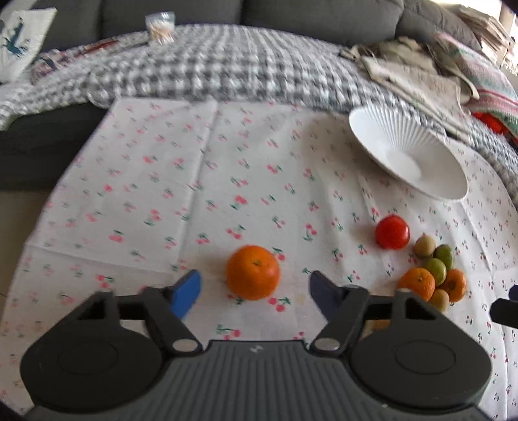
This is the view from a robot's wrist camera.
(1) If the small packet were picked up and set down at the white ribbed bowl at (x=398, y=143), which way would it have moved across the image: left or right?
Solution: Right.
(2) Taking the small packet as the fixed target, in which direction, right or left, must the orange at (x=252, y=268) travel within the frame?
Solution: Left.
(3) I need to know whether the orange at (x=252, y=268) is too wide for fingers that open to 1.8cm. Is it? (yes/no)
Solution: Yes.
(4) Imagine the robot picked up the white ribbed bowl at (x=398, y=143) and placed it at the orange at (x=252, y=268). Would it have moved the object closer to the camera or farther from the camera?
Solution: Closer.
(5) Which way, up or down in the image, would the orange at (x=252, y=268) have to slide to end up at the small packet?
Solution: Up.
